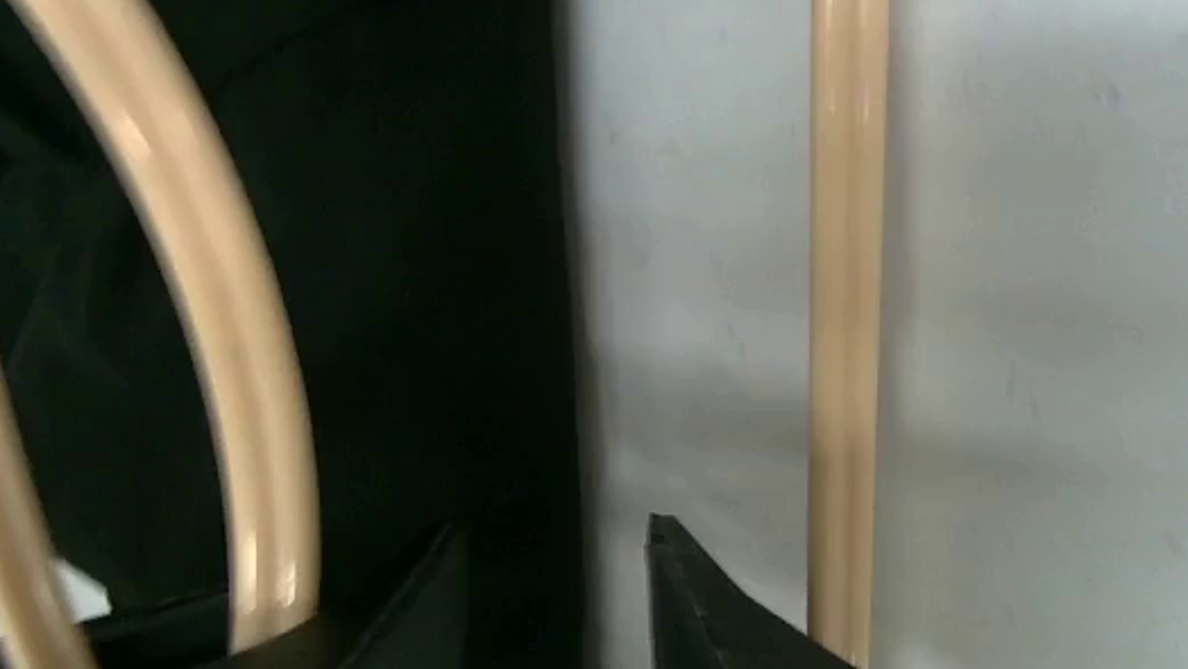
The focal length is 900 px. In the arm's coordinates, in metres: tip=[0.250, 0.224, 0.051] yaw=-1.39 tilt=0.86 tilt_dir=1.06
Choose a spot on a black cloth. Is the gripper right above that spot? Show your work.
Black cloth: at (359, 19)
Where the gripper would land: (654, 485)
Error right in the image ≈ -0.036 m
Error up in the image ≈ 0.081 m
Image right, in the arm's axes = (cos(yaw), sin(yaw)) = (cos(-1.39), sin(-1.39)) = (0.180, -0.984)
Image up, in the arm's axes = (-sin(yaw), cos(yaw)) = (0.984, 0.180)
Move = error right · image right + error up · image up = -0.036 · (0.180, -0.984) + 0.081 · (0.984, 0.180) = (0.073, 0.050) m
Target = tip + move = (0.250, 0.224) + (0.073, 0.050) = (0.323, 0.274) m
Length of the move = √(0.073² + 0.050²) = 0.088 m
Lined up (within 0.02 m)? 0.088 ≥ 0.02, so no
